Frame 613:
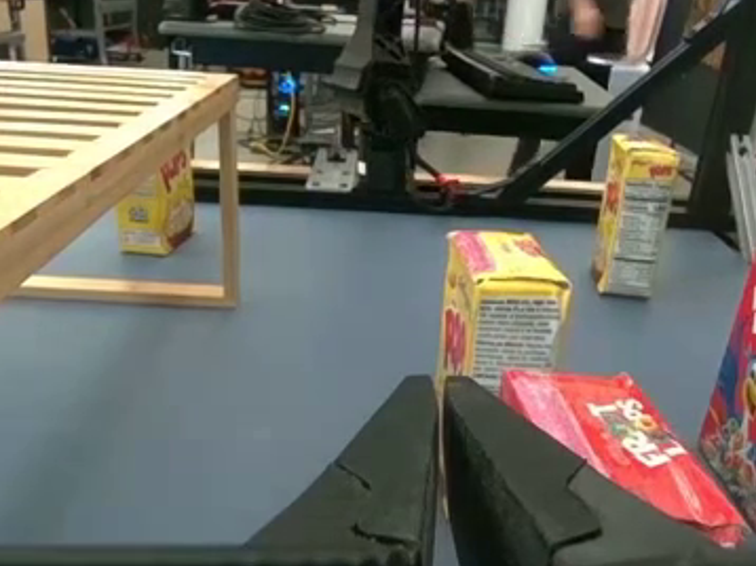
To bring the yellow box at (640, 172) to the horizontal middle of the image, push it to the left.
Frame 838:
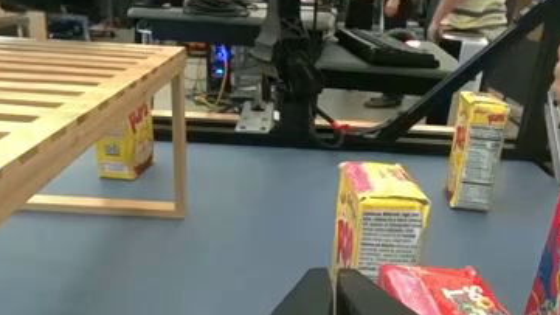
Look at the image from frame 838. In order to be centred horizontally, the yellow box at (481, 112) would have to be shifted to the left.
